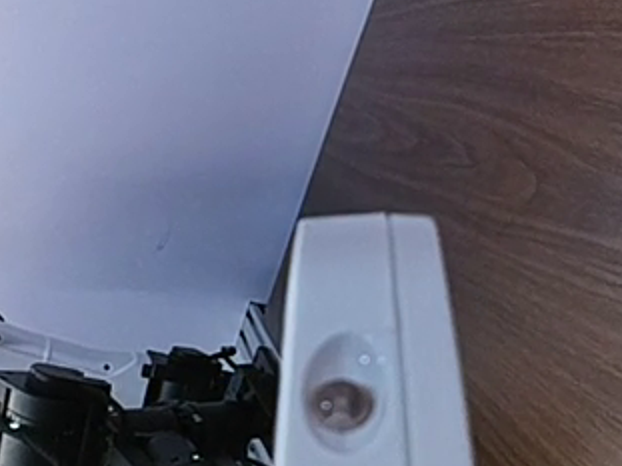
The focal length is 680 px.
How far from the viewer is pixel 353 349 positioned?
7.6 cm

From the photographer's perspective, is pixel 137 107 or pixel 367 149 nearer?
pixel 367 149

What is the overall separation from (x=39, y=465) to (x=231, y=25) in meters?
0.583

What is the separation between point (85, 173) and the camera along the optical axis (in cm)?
80.6

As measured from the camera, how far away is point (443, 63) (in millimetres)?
569

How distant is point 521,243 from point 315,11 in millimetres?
526

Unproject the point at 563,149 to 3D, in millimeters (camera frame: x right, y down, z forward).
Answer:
(151, -49, 386)

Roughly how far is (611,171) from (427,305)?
30.4cm

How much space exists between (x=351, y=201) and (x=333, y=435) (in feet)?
2.022

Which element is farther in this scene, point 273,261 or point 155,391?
point 273,261

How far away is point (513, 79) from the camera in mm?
456

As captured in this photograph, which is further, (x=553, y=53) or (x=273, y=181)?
(x=273, y=181)

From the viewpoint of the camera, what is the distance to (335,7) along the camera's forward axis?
2.727 ft

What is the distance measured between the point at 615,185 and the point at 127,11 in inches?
24.84

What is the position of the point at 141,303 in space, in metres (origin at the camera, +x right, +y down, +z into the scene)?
(-0.221, 0.092, 0.863)

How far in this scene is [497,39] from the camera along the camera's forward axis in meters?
0.492

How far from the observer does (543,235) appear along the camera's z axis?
1.268ft

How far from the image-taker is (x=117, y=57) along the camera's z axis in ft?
2.569

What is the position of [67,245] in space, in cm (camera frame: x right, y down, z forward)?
(-30.8, 1.8, 82.2)

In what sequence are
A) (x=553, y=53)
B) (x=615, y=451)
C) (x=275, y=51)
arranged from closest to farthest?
(x=615, y=451) → (x=553, y=53) → (x=275, y=51)

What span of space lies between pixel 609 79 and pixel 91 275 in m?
0.675

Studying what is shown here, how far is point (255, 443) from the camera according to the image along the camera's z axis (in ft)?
1.596

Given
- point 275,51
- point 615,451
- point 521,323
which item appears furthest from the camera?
point 275,51
